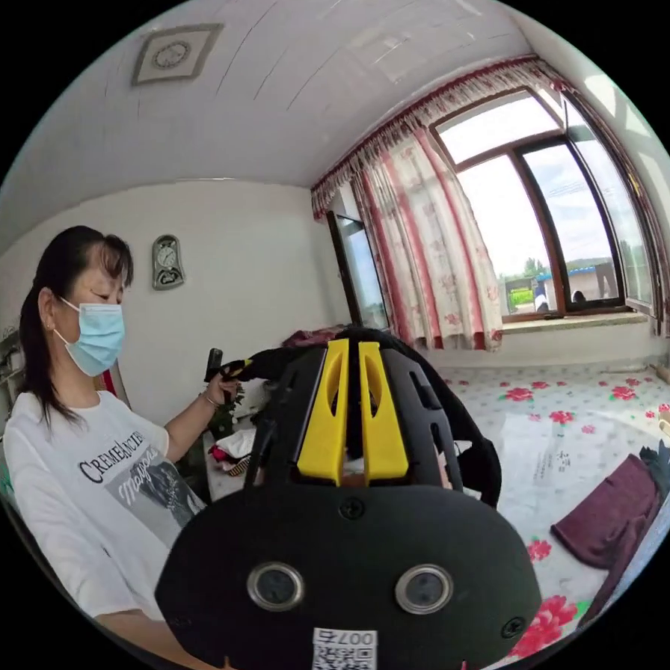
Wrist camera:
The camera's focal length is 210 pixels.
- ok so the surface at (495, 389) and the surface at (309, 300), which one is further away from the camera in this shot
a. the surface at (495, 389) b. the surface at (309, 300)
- b. the surface at (309, 300)
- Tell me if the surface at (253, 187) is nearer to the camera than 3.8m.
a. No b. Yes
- b. Yes
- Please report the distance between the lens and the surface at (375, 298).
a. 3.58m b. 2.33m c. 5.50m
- b. 2.33m
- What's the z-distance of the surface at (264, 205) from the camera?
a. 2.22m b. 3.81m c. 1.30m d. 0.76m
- a. 2.22m
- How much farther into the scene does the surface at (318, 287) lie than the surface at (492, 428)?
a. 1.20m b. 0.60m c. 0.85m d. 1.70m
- d. 1.70m
